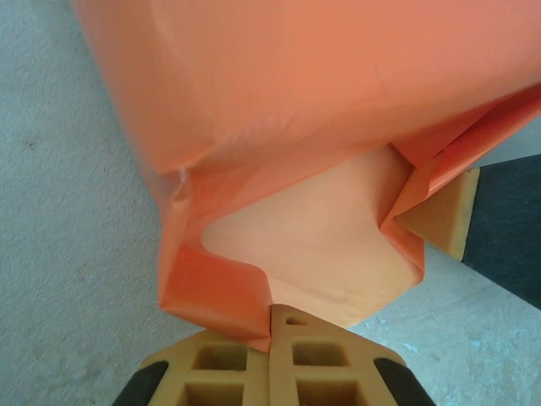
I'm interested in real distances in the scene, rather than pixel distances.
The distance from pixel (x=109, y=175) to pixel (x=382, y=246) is 11.9 cm.
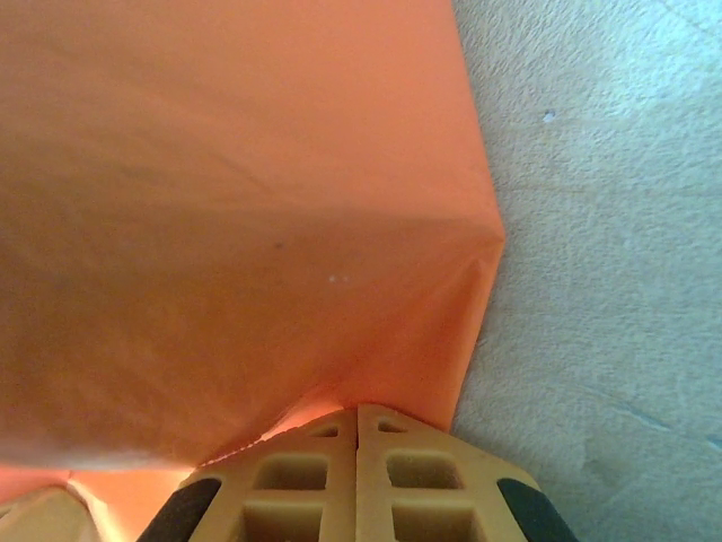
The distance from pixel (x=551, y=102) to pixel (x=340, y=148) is 3.5 cm.
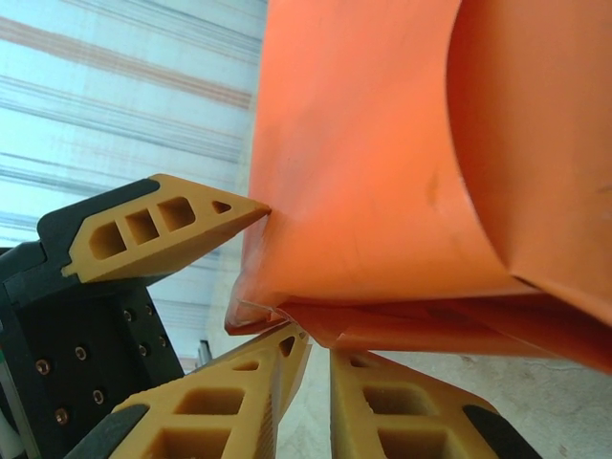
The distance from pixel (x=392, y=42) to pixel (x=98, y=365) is 13.5 cm.
